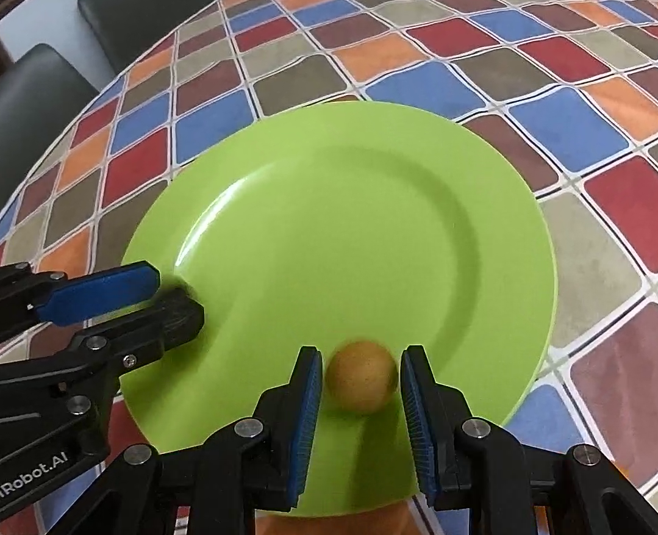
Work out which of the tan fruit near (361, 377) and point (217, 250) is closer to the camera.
the tan fruit near (361, 377)
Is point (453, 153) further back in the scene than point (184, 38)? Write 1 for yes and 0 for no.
0
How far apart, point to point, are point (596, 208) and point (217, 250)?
21 centimeters
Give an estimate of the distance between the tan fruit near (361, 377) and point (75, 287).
12 centimeters
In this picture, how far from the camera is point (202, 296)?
19 centimeters
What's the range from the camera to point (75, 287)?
13 centimeters
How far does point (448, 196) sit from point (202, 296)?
14 centimeters
